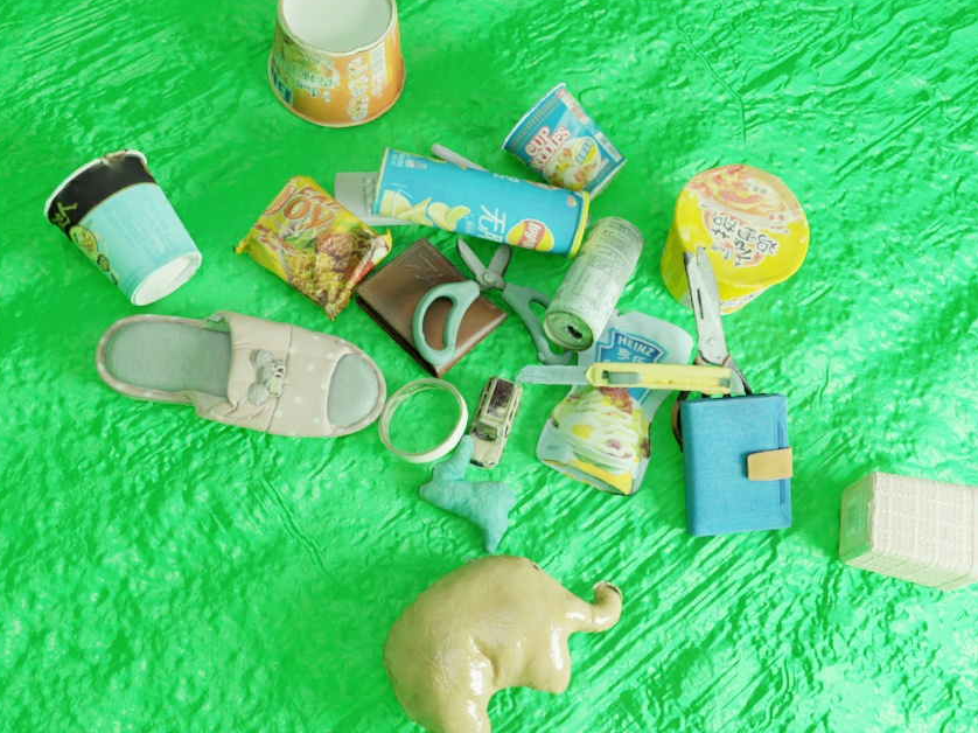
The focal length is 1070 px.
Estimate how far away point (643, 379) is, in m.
1.023
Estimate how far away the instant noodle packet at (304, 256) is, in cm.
106.9
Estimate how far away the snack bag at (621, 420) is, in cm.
106.5
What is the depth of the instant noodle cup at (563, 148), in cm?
113.7
